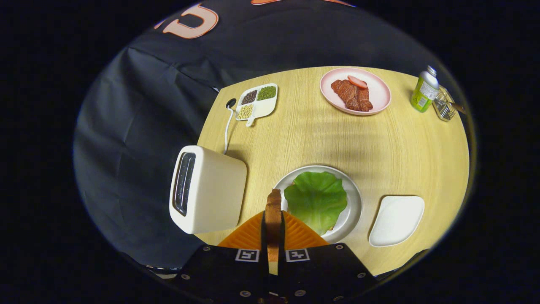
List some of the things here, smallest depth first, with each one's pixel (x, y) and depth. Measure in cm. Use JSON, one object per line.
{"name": "white divided dish", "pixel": [348, 218], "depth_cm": 22.9}
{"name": "white toaster", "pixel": [207, 186], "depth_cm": 24.7}
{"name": "green lettuce leaf", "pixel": [318, 199], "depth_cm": 25.4}
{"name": "pink plate", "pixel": [380, 94], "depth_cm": 26.4}
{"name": "brown meat slice", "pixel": [355, 98], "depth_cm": 27.0}
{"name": "white divided dish", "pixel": [263, 108], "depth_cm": 40.8}

